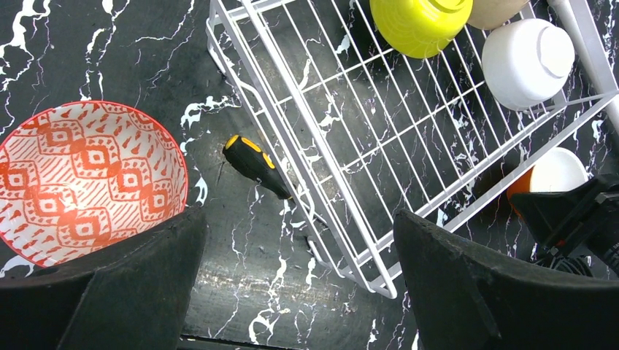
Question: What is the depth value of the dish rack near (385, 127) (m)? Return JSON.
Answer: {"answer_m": 0.385}

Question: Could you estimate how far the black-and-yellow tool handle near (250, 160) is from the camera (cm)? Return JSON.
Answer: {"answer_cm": 30.2}

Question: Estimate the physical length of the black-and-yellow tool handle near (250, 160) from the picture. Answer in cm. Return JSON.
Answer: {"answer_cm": 8.1}

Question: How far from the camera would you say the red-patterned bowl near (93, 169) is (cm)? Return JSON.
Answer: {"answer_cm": 24.8}

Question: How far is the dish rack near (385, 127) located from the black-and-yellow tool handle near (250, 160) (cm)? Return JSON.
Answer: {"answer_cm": 17.8}

